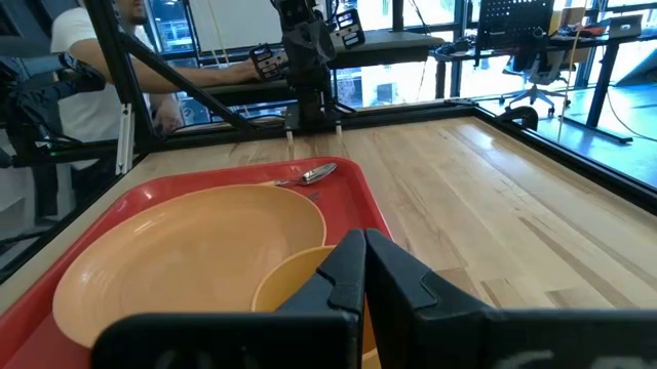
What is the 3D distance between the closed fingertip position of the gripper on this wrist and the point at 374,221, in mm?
268

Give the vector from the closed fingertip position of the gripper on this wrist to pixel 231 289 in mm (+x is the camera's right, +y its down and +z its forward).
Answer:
(-106, 75, 196)

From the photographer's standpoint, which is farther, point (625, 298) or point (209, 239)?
point (209, 239)

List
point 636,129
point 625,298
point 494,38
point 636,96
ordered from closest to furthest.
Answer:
point 625,298 → point 494,38 → point 636,129 → point 636,96

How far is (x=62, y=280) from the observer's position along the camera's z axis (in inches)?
10.96

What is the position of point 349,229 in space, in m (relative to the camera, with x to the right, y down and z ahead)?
(0.016, 0.050, 0.397)

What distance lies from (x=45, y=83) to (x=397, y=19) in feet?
4.37

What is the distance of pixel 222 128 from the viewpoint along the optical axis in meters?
0.79

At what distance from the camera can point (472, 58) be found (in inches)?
97.42

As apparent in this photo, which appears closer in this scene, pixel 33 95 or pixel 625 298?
pixel 625 298

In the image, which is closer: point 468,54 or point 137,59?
point 137,59

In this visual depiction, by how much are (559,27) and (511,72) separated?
2.770 feet

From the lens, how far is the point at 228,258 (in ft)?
1.13

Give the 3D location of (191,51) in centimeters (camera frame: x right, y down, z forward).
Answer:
(-147.0, -137.5, 337.4)

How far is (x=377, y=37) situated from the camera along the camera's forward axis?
46.70 inches

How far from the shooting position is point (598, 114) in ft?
10.43

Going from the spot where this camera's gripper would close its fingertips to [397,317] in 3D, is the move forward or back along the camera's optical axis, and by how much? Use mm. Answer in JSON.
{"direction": "back", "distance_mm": 41}

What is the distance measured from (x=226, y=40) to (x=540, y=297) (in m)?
3.46

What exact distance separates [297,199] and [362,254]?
12.24 inches

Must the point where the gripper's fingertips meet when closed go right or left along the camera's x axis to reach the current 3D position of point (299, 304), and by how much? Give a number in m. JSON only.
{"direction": "left", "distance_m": 0.017}

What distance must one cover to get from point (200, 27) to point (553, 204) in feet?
11.23

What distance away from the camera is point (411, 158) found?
0.58 metres

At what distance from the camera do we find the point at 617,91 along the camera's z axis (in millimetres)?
4040

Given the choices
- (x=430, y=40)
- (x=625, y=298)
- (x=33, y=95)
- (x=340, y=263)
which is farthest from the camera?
(x=430, y=40)

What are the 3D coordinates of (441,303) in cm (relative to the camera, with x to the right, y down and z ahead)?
(1.9, 2.1, 6.1)

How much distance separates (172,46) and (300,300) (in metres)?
3.98

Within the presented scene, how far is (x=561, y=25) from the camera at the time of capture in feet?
8.54
